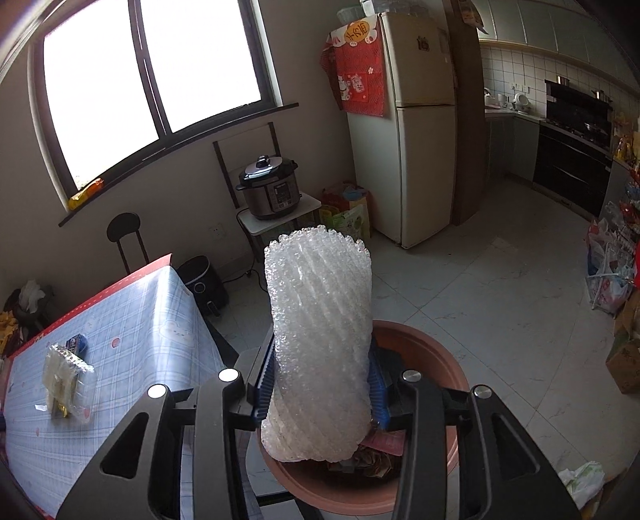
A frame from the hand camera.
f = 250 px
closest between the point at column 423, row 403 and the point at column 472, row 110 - The point at column 423, row 403
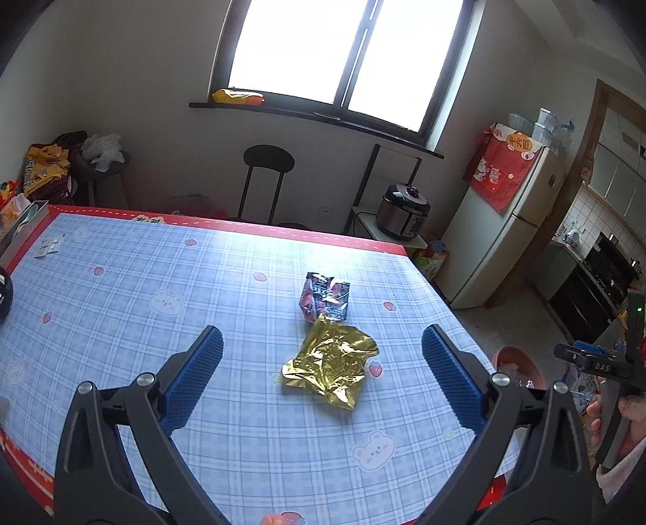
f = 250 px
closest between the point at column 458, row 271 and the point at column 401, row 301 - The point at column 401, row 301
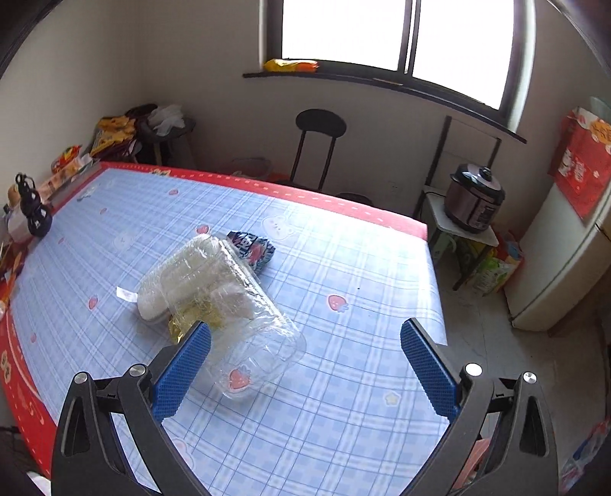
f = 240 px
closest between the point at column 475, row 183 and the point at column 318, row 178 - The point at column 475, row 183
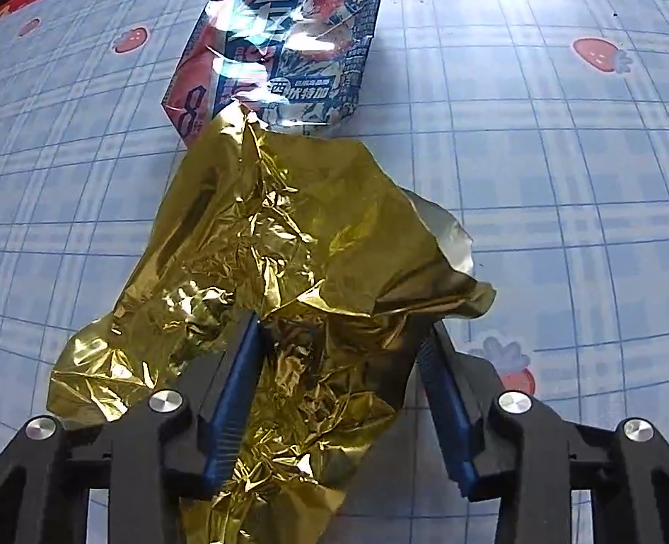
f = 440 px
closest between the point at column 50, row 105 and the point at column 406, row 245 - The point at column 406, row 245
